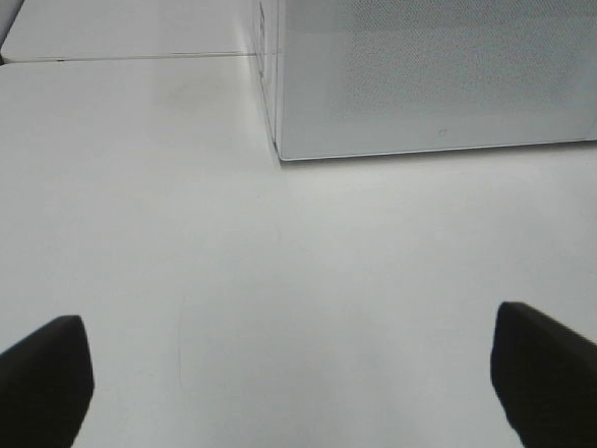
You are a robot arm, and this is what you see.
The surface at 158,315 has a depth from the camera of 34 cm.
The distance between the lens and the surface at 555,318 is 35 cm.
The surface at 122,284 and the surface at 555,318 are 30 cm apart.
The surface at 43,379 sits 10 cm from the camera.
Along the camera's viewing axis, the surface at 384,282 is 37 cm out.
